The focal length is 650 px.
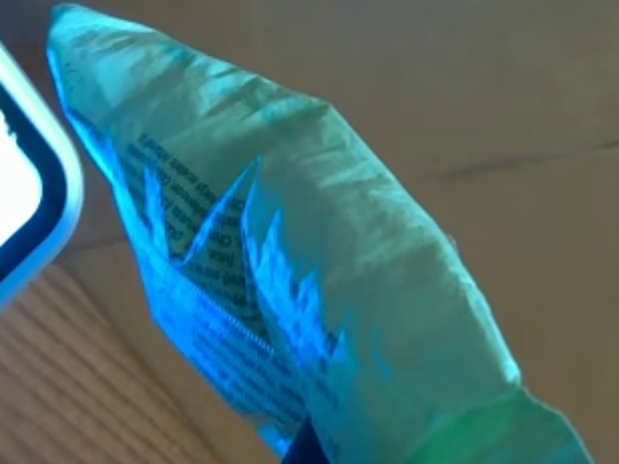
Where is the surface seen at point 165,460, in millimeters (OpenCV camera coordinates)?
(-66, 107, 325)

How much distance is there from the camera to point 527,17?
188 mm

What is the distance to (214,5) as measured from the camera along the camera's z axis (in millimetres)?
213

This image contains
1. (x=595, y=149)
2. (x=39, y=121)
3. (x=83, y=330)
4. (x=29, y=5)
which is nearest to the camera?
(x=39, y=121)

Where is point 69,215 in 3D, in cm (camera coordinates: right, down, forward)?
(-6.1, -0.5, 17.7)

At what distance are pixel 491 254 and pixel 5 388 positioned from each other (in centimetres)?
18.7

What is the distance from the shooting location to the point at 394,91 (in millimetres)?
216

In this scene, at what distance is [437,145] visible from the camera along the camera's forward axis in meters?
0.225

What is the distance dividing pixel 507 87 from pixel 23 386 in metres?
0.208

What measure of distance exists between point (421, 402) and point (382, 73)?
158 millimetres

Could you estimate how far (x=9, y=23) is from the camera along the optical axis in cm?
23.8

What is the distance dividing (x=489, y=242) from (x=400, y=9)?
3.83 inches

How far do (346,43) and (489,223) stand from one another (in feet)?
0.284

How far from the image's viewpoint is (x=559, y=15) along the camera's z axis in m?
0.185

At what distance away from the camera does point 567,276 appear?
0.247m

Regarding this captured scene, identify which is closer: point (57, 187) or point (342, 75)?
point (57, 187)

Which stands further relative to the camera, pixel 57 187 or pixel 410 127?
pixel 410 127

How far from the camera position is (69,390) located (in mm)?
283

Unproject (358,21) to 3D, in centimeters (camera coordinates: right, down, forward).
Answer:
(1.6, -6.7, 20.3)

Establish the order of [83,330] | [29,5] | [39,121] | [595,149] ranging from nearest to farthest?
1. [39,121]
2. [595,149]
3. [29,5]
4. [83,330]

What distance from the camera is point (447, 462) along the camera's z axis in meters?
0.068

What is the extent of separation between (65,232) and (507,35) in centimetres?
13.8
